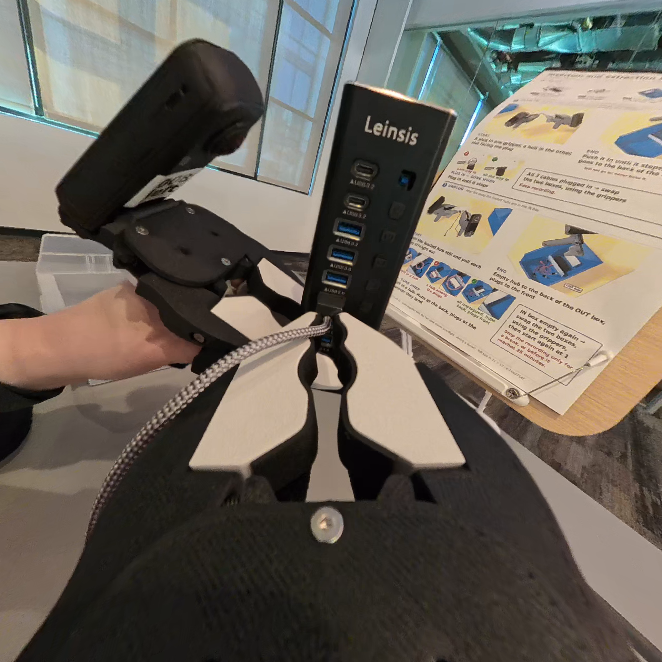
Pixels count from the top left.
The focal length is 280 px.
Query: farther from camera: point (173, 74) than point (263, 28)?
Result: no
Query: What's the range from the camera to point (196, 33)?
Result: about 205 centimetres
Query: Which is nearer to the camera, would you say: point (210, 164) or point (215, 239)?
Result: point (215, 239)
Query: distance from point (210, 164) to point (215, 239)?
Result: about 297 centimetres
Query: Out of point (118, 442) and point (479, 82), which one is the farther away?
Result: point (479, 82)
